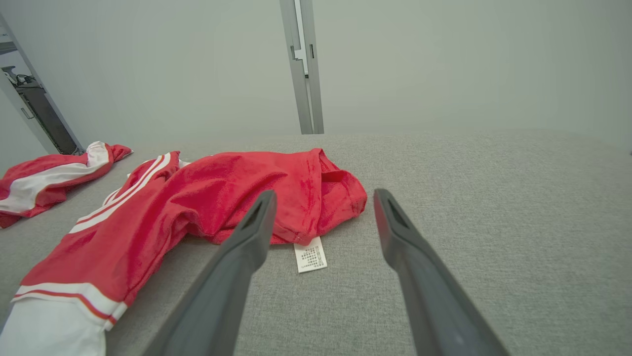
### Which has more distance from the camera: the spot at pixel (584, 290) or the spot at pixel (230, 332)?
spot at pixel (584, 290)

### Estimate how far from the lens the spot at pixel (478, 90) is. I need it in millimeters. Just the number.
646

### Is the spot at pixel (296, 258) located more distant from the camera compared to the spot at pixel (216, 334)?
Yes.

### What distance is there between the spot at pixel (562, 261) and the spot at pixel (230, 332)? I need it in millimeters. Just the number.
261

